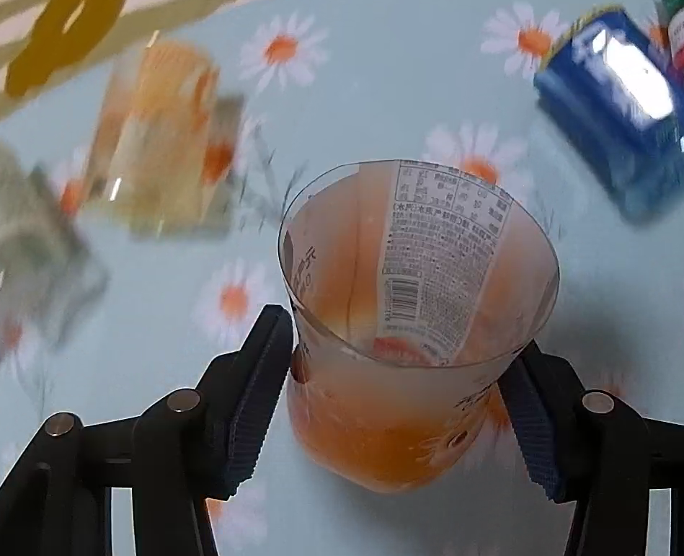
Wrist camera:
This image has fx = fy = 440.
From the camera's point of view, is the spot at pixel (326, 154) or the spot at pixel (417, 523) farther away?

the spot at pixel (326, 154)

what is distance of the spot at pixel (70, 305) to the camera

22.1 centimeters

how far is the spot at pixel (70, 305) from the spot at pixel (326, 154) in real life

16.9 centimeters

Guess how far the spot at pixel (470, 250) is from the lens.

10.9 centimeters

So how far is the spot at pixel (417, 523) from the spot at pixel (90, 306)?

19.9 centimeters

